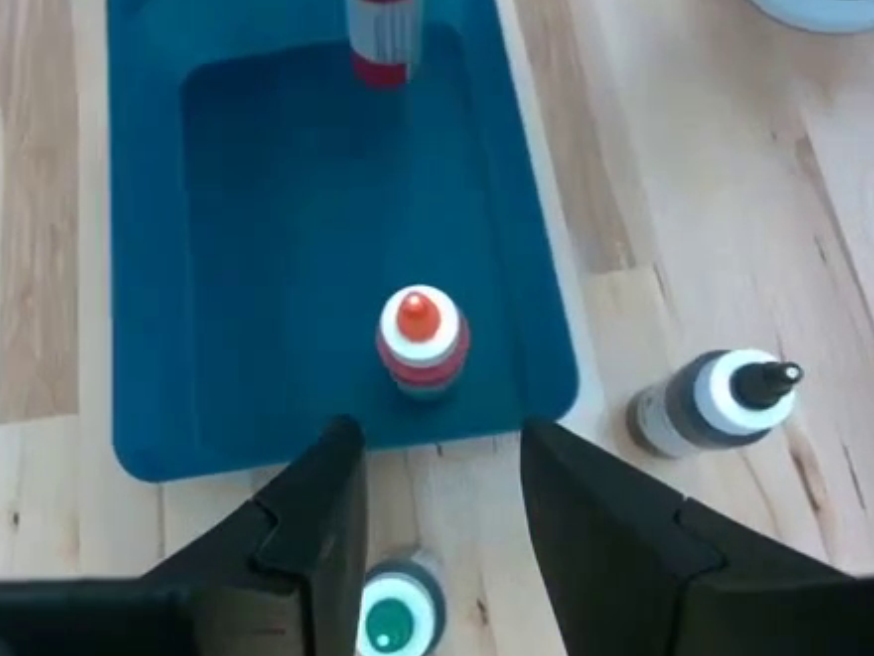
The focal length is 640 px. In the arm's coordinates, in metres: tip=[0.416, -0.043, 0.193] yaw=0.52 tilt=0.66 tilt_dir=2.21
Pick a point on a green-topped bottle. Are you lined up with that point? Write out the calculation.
Green-topped bottle: pixel (398, 621)
Spot straight below the gripper: (447, 492)
Error right in the picture ≈ -0.017 m
Error up in the picture ≈ -0.043 m
Picture right, in the arm's axes = (cos(yaw), sin(yaw)) = (cos(0.52), sin(0.52)) = (0.868, 0.497)
Picture up, in the arm's axes = (-sin(yaw), cos(yaw)) = (-0.497, 0.868)
Move = error right * picture right + error up * picture up = -0.017 * (0.868, 0.497) + (-0.043) * (-0.497, 0.868) = (0.007, -0.046) m
Target = tip + move = (0.416, -0.043) + (0.007, -0.046) = (0.423, -0.089) m
Distance to move = sqrt(0.007^2 + (-0.046)^2) = 0.047 m
Lined up (within 0.02 m)? 0.047 >= 0.02, so no
